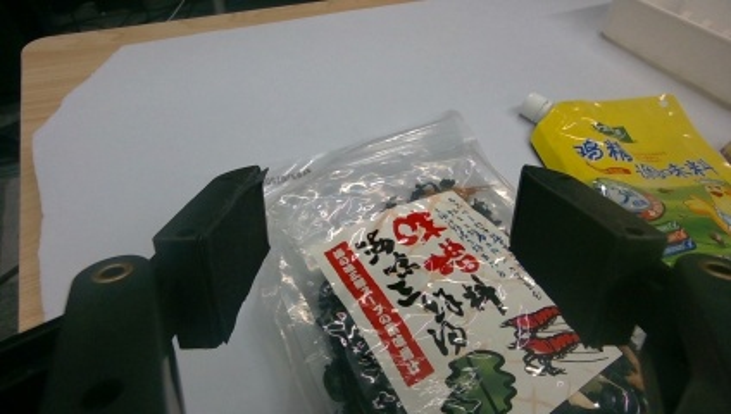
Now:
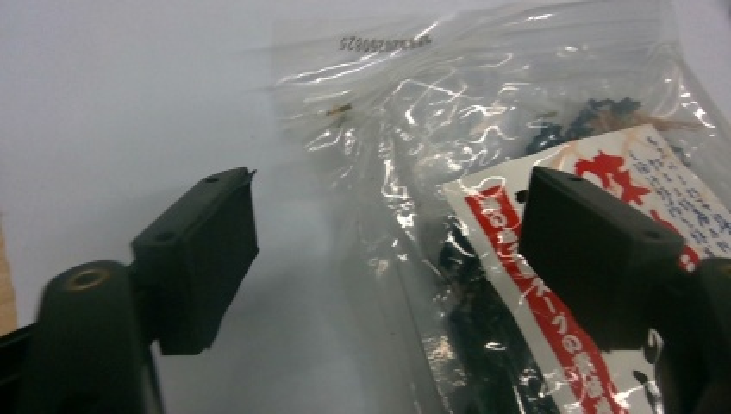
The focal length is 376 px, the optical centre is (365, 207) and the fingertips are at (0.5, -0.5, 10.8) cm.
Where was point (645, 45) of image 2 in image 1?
[450, 147]
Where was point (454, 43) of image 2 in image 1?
[323, 168]
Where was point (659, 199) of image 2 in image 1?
[453, 231]
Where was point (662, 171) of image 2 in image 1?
[457, 215]
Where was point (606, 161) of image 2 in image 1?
[416, 216]
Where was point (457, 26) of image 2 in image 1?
[326, 159]
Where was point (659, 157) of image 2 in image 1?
[455, 208]
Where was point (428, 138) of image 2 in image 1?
[298, 225]
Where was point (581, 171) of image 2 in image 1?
[398, 224]
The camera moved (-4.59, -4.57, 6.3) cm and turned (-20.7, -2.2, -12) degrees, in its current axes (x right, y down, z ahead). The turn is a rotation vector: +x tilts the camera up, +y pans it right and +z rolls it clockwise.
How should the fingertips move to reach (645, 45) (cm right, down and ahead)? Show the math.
Match in image 1: (450, 147)
Lens distortion: small
Without the rotation = (450, 147) rotated by (20.7, 2.2, 12) degrees = (505, 16)
Shift in x = 505 - 645 = -140 px
Pixels from centre = 505 - 365 = 140 px
Depth = (focal length · move right - pixels from centre · move ahead) / shift = (376 · (-4.59) - 140 · 6.3) / (-140) = (-1725.84 - 882) / (-140) = -2607.84 / (-140) = 18.6 cm
Right of the camera ≈ 14.0 cm
Down from the camera ≈ -8.1 cm
Offset = (right, down, depth) - fingertips = (14.0, -8.1, 18.6) - (0.5, -0.5, 10.8) = (13.5, -7.6, 7.8) cm
Is that point where the fingertips would close? no
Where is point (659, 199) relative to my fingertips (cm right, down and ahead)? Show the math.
Match in image 1: (453, 231)
Lens distortion: small
Without the rotation = (453, 231) rotated by (20.7, 2.2, 12) degrees = (479, 113)
Shift in x = 479 - 659 = -180 px
Pixels from centre = 479 - 365 = 114 px
Depth = (focal length · move right - pixels from centre · move ahead) / shift = (376 · (-4.59) - 114 · 6.3) / (-180) = (-1725.84 - 718.2) / (-180) = -2444.04 / (-180) = 13.6 cm
Right of the camera ≈ 10.8 cm
Down from the camera ≈ -0.3 cm
Offset = (right, down, depth) - fingertips = (10.8, -0.3, 13.6) - (0.5, -0.5, 10.8) = (10.3, 0.2, 2.8) cm
Is that point where the fingertips would close? no
